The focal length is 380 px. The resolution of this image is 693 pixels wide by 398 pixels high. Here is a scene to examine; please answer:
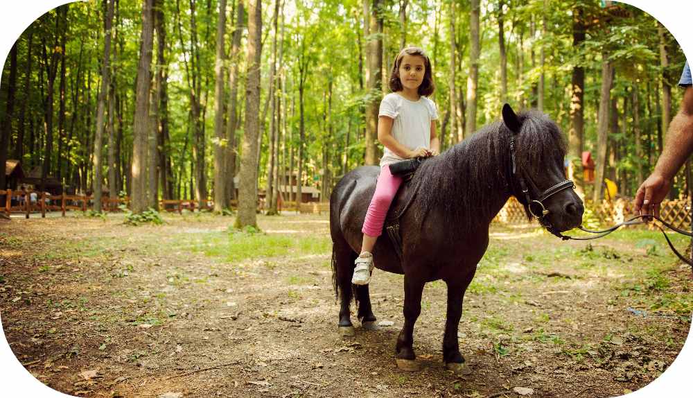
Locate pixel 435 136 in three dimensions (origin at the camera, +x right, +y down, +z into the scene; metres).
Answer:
(0.86, -0.60, 3.64)

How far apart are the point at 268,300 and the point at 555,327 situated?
3599 millimetres

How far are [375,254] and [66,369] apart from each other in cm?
250

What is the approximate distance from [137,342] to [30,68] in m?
2.45

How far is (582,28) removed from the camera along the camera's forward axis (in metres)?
12.0

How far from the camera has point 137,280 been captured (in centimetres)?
581

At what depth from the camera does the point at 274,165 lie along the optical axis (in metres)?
24.7

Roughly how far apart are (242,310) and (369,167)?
241cm

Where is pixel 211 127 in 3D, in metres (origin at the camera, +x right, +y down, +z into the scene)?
(-13.88, -7.35, 38.88)

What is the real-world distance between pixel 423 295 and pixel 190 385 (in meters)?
3.87

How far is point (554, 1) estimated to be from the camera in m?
11.3

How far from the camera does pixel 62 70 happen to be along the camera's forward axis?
4.51 meters

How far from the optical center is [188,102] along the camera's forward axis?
31469 mm

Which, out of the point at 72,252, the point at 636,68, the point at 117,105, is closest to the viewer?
the point at 72,252

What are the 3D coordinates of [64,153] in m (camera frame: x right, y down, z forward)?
(-3.17, -0.51, 4.28)

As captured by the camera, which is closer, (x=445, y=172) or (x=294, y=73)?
(x=445, y=172)

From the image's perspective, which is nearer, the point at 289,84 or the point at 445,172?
the point at 445,172

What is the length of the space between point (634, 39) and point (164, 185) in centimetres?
2590

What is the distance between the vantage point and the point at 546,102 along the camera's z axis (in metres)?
24.9

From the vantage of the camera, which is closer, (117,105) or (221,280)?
(221,280)

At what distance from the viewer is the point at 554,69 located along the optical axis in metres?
11.8

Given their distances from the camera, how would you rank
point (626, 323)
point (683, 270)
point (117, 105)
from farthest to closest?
1. point (117, 105)
2. point (683, 270)
3. point (626, 323)

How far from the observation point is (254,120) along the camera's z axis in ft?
39.0
